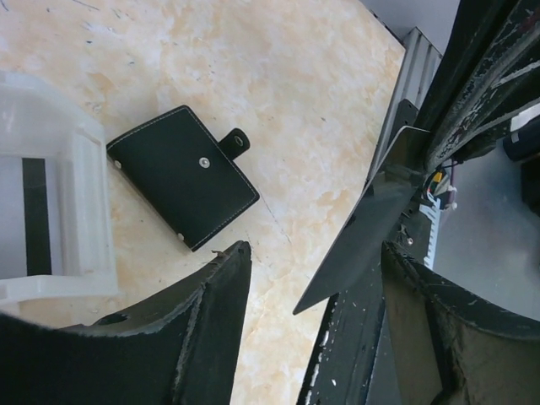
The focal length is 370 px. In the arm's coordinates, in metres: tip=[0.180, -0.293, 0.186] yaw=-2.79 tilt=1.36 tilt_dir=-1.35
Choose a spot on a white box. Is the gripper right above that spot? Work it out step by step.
White box: at (14, 118)
Going straight down, the gripper lands at: (194, 311)
Gap right in the image ≈ -0.137 m
Gap up in the image ≈ 0.090 m
Image right, in the arm's axes = (cos(yaw), sin(yaw)) = (cos(-2.79), sin(-2.79)) = (-0.939, -0.344)
Image up, in the arm's axes = (-sin(yaw), cos(yaw)) = (0.344, -0.939)
Move = gap right × image right + gap up × image up = -0.137 × (-0.939, -0.344) + 0.090 × (0.344, -0.939) = (0.160, -0.037) m
Goal = tip + move = (0.180, -0.293) + (0.160, -0.037) = (0.340, -0.330) m
Distance to move = √(0.160² + (-0.037)²) = 0.164 m
Lined up (within 0.02 m)? 0.164 ≥ 0.02, so no
